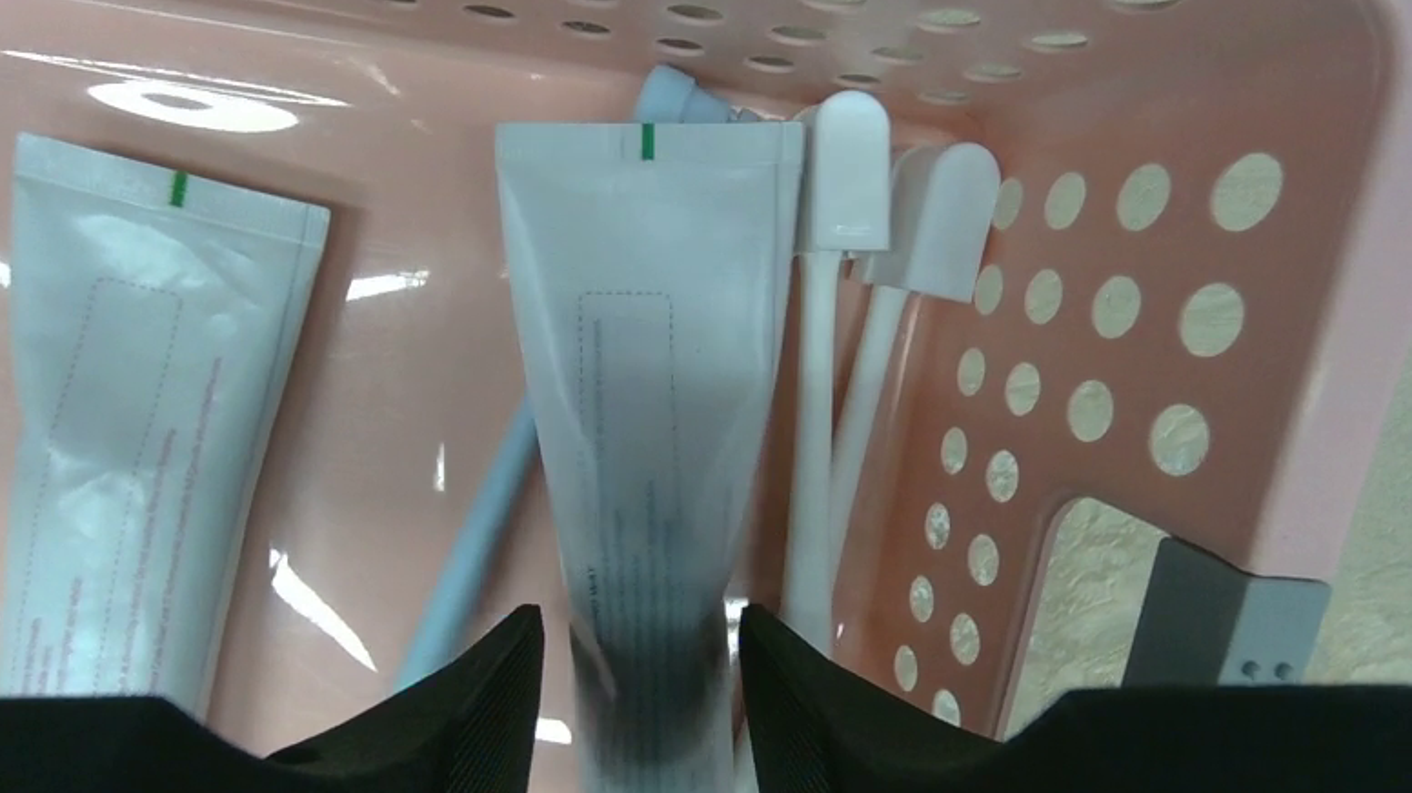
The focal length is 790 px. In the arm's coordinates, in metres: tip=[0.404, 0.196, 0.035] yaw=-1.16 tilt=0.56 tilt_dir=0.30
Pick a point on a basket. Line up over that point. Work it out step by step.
Basket: at (1158, 375)
Spot straight below the gripper: (642, 615)
Gap right in the image ≈ 0.064 m
Gap up in the image ≈ 0.049 m
Image right, in the arm's axes = (cos(yaw), sin(yaw)) = (cos(-1.16), sin(-1.16)) = (0.399, -0.917)
Image up, in the arm's axes = (-sin(yaw), cos(yaw)) = (0.917, 0.399)
Move = gap right × image right + gap up × image up = 0.064 × (0.399, -0.917) + 0.049 × (0.917, 0.399) = (0.070, -0.039) m
New position = tip + move = (0.404, 0.196) + (0.070, -0.039) = (0.474, 0.157) m
Length of the move = √(0.070² + (-0.039)²) = 0.080 m
Lined up before the move (within 0.02 m)? 0.080 ≥ 0.02, so no
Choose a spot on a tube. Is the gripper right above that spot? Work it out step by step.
Tube: at (166, 257)
Spot straight below the gripper: (642, 615)
Gap right in the image ≈ -0.078 m
Gap up in the image ≈ 0.066 m
Image right, in the arm's axes = (cos(yaw), sin(yaw)) = (cos(-1.16), sin(-1.16)) = (0.399, -0.917)
Image up, in the arm's axes = (-sin(yaw), cos(yaw)) = (0.917, 0.399)
Move = gap right × image right + gap up × image up = -0.078 × (0.399, -0.917) + 0.066 × (0.917, 0.399) = (0.029, 0.098) m
New position = tip + move = (0.404, 0.196) + (0.029, 0.098) = (0.433, 0.294) m
Length of the move = √(0.029² + 0.098²) = 0.102 m
Lined up (within 0.02 m)? 0.102 ≥ 0.02, so no
